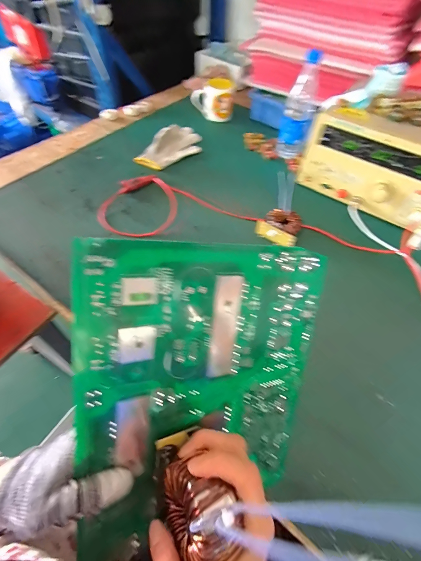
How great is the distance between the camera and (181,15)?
3.421 ft

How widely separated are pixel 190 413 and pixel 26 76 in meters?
1.528

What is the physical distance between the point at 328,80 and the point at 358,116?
271 mm

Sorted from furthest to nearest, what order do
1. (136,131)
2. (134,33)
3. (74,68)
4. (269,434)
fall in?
(74,68)
(134,33)
(136,131)
(269,434)

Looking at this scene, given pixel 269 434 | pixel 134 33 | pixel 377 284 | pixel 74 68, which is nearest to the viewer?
pixel 269 434

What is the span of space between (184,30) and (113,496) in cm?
147.1

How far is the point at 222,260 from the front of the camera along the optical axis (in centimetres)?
21.5

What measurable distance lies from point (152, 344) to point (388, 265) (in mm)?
613

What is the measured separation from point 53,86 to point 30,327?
117.0 cm

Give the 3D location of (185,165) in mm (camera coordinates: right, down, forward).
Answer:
(-65, -303, 735)

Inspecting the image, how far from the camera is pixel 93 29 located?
0.801m

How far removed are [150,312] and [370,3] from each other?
947 millimetres

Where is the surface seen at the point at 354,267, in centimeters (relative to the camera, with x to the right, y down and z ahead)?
(34.4, -3.1, 66.4)

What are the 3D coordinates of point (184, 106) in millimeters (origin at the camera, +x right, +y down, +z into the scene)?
(-81, -539, 863)

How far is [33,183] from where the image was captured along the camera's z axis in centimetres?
64.9

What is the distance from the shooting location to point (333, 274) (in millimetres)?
690

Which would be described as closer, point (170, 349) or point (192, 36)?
point (170, 349)

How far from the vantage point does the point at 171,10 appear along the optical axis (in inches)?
38.26

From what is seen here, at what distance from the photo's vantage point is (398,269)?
61.0 centimetres

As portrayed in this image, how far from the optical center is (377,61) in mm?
725

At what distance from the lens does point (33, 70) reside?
3.731 ft

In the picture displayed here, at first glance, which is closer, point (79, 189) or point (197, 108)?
point (79, 189)

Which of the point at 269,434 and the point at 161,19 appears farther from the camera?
the point at 161,19
